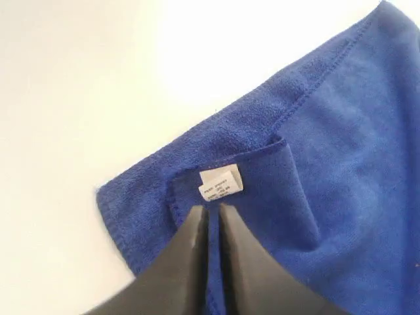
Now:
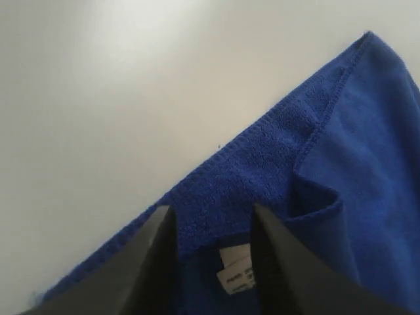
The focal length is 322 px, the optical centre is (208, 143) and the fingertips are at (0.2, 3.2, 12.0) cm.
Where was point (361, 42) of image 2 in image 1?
[374, 12]
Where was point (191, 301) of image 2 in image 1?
[181, 202]
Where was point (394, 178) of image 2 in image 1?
[385, 135]
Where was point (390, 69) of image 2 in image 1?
[400, 34]
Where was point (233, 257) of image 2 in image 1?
[209, 177]
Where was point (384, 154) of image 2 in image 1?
[378, 114]
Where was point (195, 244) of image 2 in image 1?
[183, 167]
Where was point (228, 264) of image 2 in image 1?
[205, 182]
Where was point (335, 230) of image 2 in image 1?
[279, 161]
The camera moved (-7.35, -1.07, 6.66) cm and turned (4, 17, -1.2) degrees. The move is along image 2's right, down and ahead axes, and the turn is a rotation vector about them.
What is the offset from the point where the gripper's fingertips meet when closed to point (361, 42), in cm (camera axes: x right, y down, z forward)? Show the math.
Match in image 1: (374, 12)
Lens distortion: small
Corrected for the turn = (374, 12) rotated by (-4, -17, 1.2) degrees = (266, 51)
Parallax in x = 266 - 361 = -95 px
Pixels from centre = 266 - 208 = 58 px
Depth = (focal length * move right - pixels from centre * move ahead) / parallax = (322 * (-7.35) - 58 * 6.66) / (-95) = (-2366.7 - 386.28) / (-95) = -2752.98 / (-95) = 29.0 cm
Right of the camera: about 13.7 cm
Down from the camera: about -8.9 cm
From the fingertips = (right, down, depth) - fingertips = (13.7, -8.9, 29.0) - (0.2, 3.2, 12.0) = (13.5, -12.1, 17.0) cm
Would closing now pinch that exact spot? no
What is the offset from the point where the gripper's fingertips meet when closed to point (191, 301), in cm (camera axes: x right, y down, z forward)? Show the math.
Match in image 1: (181, 202)
Lens distortion: small
Corrected for the turn = (181, 202) rotated by (-4, -17, 1.2) degrees = (76, 229)
Parallax in x = 76 - 191 = -115 px
Pixels from centre = 76 - 208 = -132 px
Depth = (focal length * move right - pixels from centre * move ahead) / parallax = (322 * (-7.35) - (-132) * 6.66) / (-115) = (-2366.7 - (-879.12)) / (-115) = -1487.58 / (-115) = 12.9 cm
Right of the camera = (x - centre x) * depth / focal length = (191 - 208) * 12.9 / 322 = -0.7 cm
Down from the camera = (y - centre y) * depth / focal length = (301 - 143) * 12.9 / 322 = 6.3 cm
From the fingertips = (right, down, depth) - fingertips = (-0.7, 6.3, 12.9) - (0.2, 3.2, 12.0) = (-0.9, 3.1, 0.9) cm
Would closing now pinch that exact spot? no
